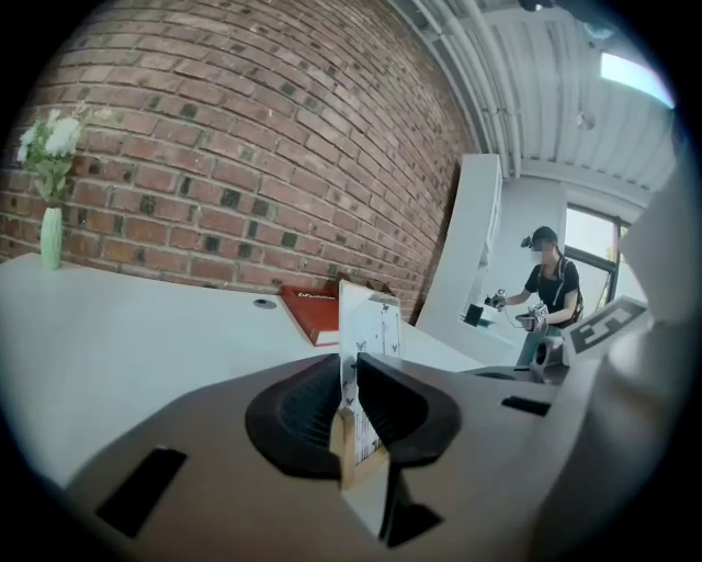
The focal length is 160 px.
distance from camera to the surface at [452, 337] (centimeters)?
90.0 centimeters
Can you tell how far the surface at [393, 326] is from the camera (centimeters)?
14.0 centimeters
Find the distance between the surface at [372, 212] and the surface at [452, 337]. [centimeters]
88.7 centimeters
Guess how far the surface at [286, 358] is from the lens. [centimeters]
23.9 centimeters
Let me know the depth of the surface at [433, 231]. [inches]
39.3 inches
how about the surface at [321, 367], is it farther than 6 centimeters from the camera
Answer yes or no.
Yes
